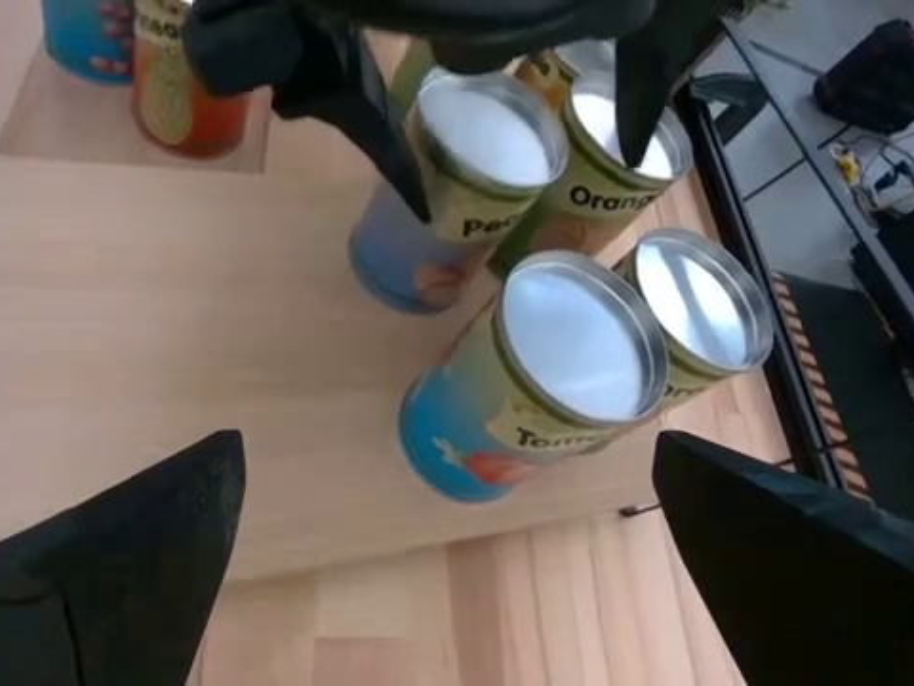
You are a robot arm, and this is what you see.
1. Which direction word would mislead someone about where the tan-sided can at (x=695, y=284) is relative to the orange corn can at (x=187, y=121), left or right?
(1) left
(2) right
(1)
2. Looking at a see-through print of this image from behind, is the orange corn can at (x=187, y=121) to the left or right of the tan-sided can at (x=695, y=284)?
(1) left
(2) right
(2)
